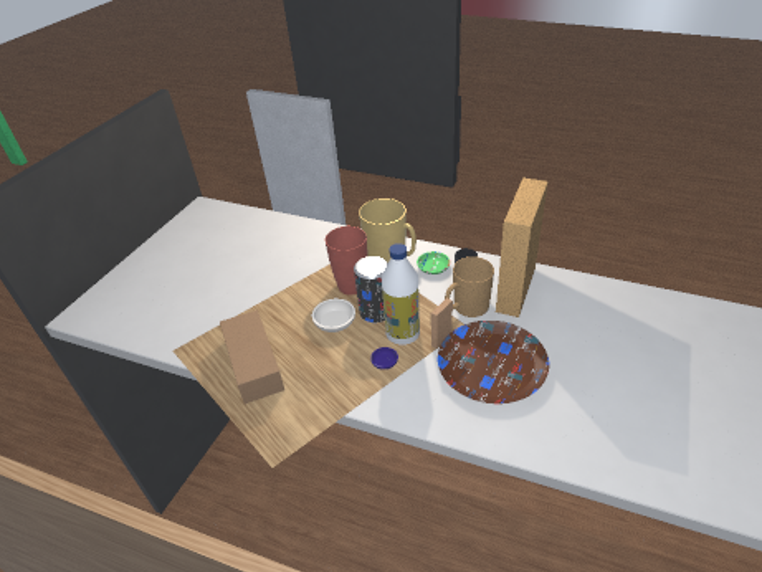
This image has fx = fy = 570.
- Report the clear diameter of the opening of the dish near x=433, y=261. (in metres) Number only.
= 0.067
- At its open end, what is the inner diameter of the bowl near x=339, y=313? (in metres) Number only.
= 0.076
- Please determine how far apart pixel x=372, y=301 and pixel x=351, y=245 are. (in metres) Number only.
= 0.165
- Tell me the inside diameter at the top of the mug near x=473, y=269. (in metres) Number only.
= 0.076
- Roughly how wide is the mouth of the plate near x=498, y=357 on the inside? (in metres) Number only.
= 0.199
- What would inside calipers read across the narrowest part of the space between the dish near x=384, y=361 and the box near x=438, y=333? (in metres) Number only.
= 0.069
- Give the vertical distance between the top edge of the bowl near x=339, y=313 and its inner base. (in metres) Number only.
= 0.019
